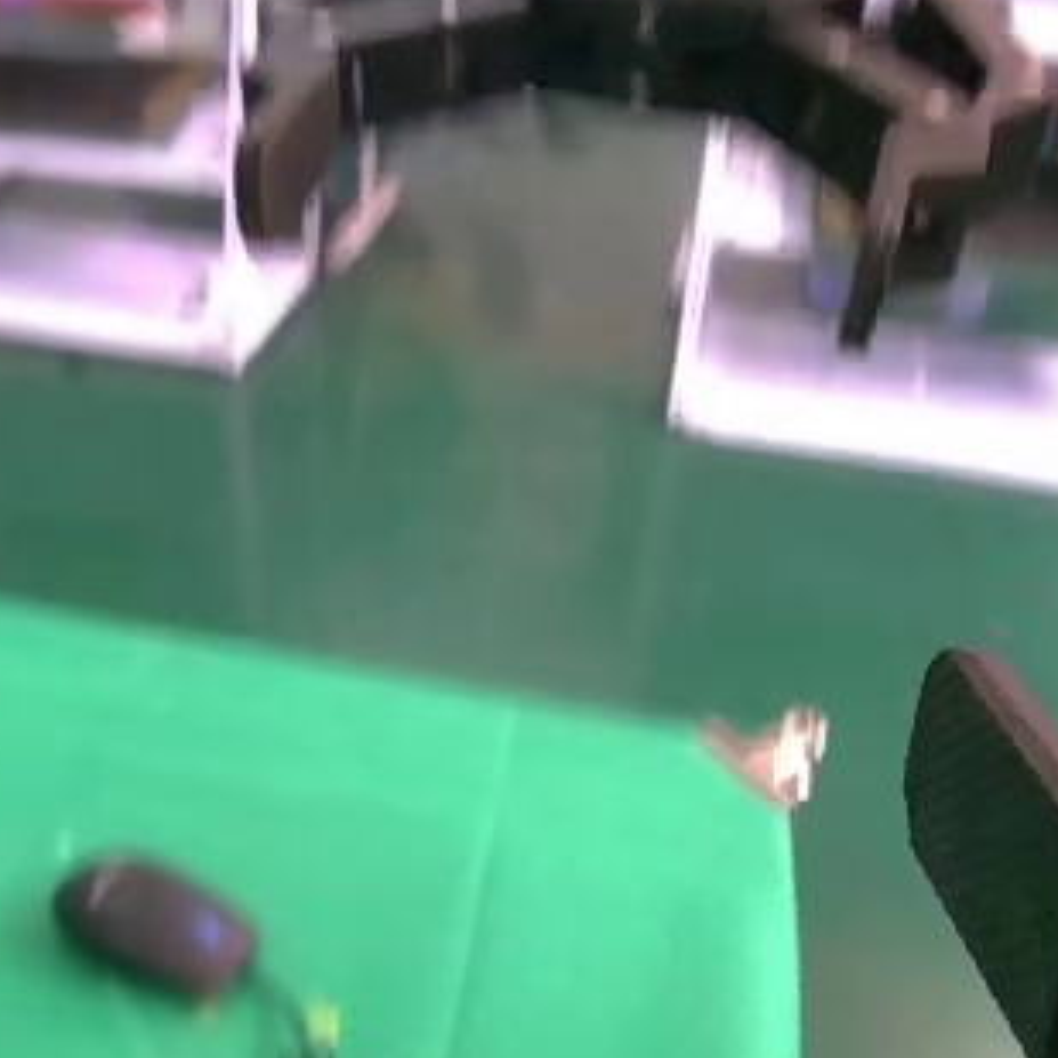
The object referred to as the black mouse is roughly 93 millimetres long.
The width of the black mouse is 48 millimetres.
